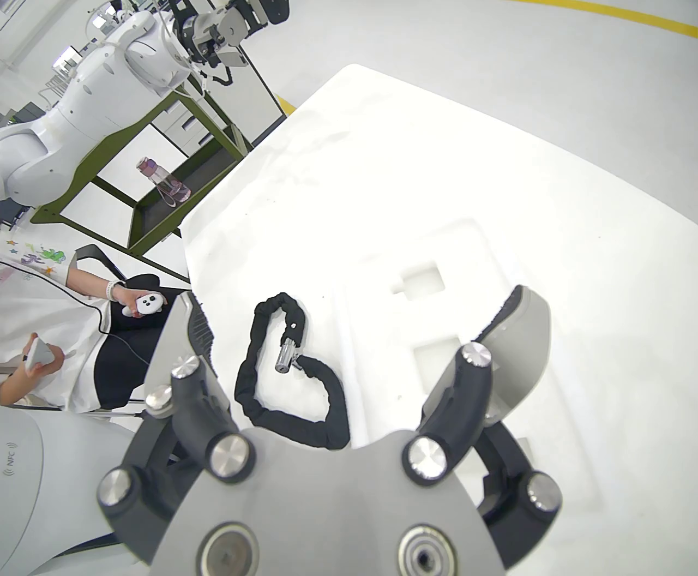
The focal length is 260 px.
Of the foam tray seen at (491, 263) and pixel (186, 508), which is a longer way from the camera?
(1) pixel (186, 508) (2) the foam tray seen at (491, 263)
2

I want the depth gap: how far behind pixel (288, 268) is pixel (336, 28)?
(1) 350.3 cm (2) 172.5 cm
2

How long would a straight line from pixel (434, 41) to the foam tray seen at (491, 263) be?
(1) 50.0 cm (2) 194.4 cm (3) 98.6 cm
2

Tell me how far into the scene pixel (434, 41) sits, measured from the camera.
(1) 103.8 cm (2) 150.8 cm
2

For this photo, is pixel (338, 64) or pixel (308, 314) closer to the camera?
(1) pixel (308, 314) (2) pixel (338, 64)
1

